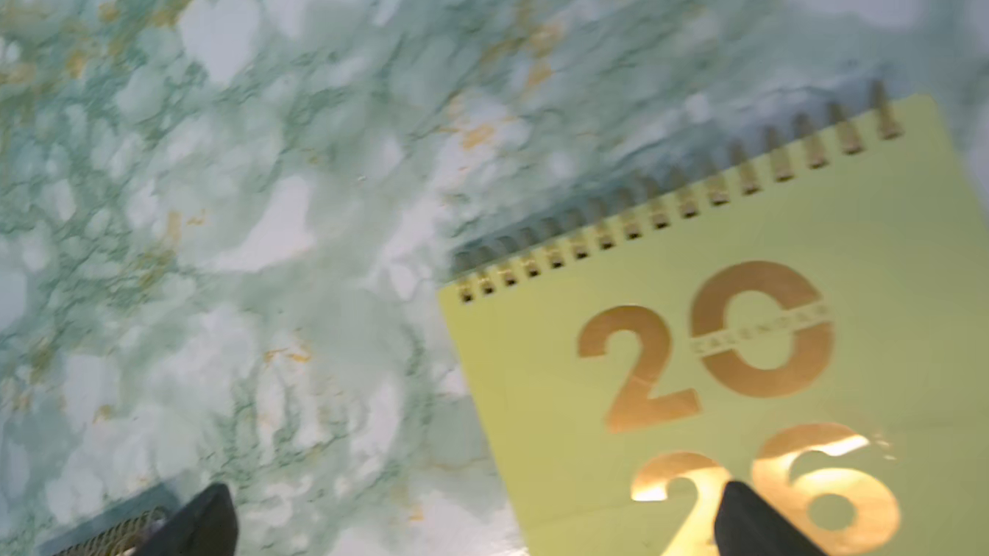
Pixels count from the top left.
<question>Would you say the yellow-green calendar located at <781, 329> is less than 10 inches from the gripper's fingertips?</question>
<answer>yep</answer>
